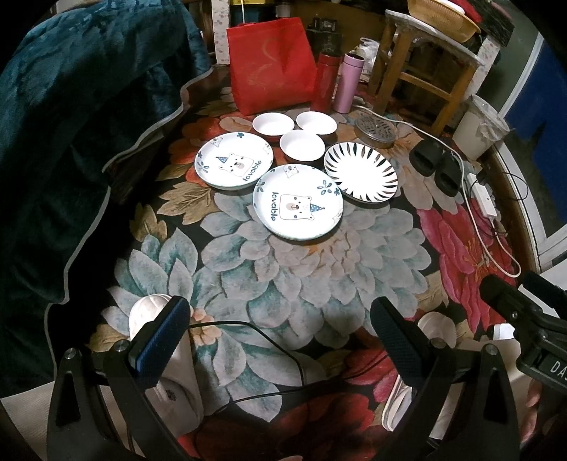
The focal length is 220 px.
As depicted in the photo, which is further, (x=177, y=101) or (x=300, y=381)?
(x=177, y=101)

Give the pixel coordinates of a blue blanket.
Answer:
[71, 142]

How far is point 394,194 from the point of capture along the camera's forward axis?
1.650 feet

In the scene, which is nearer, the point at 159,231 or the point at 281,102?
the point at 159,231

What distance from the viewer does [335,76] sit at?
1.610 ft

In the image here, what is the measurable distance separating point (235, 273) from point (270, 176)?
0.217 meters

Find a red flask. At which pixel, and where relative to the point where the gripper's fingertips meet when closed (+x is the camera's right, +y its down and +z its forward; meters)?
(325, 82), offset (0.124, -0.479, 0.376)

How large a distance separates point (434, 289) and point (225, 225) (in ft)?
1.593

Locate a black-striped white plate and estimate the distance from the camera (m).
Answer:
[360, 172], 0.522 m

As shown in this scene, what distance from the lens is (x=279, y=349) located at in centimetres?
33.9

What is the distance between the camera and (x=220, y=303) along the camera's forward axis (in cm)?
36.6

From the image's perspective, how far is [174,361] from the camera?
10.01 inches

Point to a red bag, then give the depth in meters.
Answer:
[271, 66], 0.456 meters

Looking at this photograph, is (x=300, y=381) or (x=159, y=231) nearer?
(x=300, y=381)

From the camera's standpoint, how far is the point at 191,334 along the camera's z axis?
0.336 m

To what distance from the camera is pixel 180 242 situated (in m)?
0.410

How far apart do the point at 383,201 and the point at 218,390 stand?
50.5 centimetres

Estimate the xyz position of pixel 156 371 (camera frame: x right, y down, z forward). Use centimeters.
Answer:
(-5.4, 5.8, 6.9)

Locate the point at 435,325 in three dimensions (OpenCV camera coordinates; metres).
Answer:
(0.304, 0.178, 0.330)

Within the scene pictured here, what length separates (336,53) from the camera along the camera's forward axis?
1.441 ft

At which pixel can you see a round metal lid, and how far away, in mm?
(375, 132), 561 mm

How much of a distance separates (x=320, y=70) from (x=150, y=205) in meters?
0.575

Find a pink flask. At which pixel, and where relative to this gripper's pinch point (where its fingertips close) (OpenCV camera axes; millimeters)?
(346, 83), offset (198, -510, 409)
